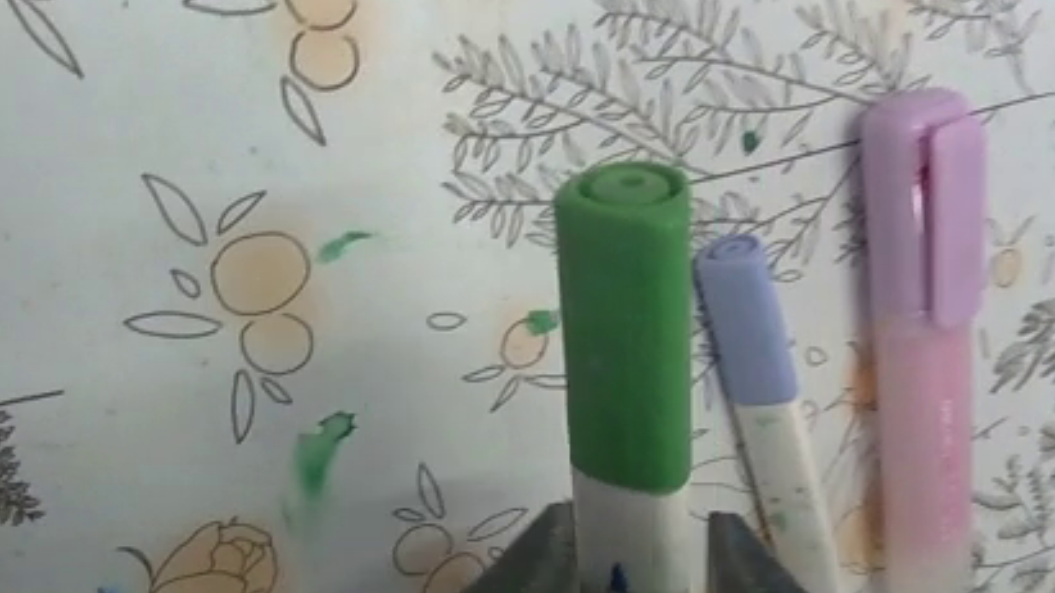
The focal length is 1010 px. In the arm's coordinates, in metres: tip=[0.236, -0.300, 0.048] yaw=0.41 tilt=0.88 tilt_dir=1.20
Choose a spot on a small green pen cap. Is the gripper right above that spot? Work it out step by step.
Small green pen cap: at (625, 211)
Spot straight below the gripper: (536, 481)
Offset right in the picture ≈ -0.042 m (measured parallel to the ground, though from here the point appears right of the landing spot)
Offset up in the picture ≈ 0.053 m
Picture right, in the arm's axes = (cos(yaw), sin(yaw)) = (cos(0.41), sin(0.41)) = (0.917, 0.399)
Picture up, in the arm's axes = (-sin(yaw), cos(yaw)) = (-0.399, 0.917)
Move = offset right × picture right + offset up × picture up = -0.042 × (0.917, 0.399) + 0.053 × (-0.399, 0.917) = (-0.060, 0.032) m
Goal = tip + move = (0.236, -0.300) + (-0.060, 0.032) = (0.176, -0.268) m
Length of the move = √((-0.060)² + 0.032²) = 0.068 m
Lined up (within 0.02 m)? 0.068 ≥ 0.02, so no
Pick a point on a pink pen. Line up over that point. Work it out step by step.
Pink pen: at (920, 134)
Spot straight below the gripper: (536, 481)
Offset right in the picture ≈ 0.073 m
Offset up in the picture ≈ 0.055 m
Picture right, in the arm's axes = (cos(yaw), sin(yaw)) = (cos(0.41), sin(0.41)) = (0.917, 0.399)
Picture up, in the arm's axes = (-sin(yaw), cos(yaw)) = (-0.399, 0.917)
Move = offset right × picture right + offset up × picture up = 0.073 × (0.917, 0.399) + 0.055 × (-0.399, 0.917) = (0.045, 0.080) m
Goal = tip + move = (0.236, -0.300) + (0.045, 0.080) = (0.281, -0.220) m
Length of the move = √(0.045² + 0.080²) = 0.092 m
Already lined up (within 0.02 m)? 0.092 ≥ 0.02, so no
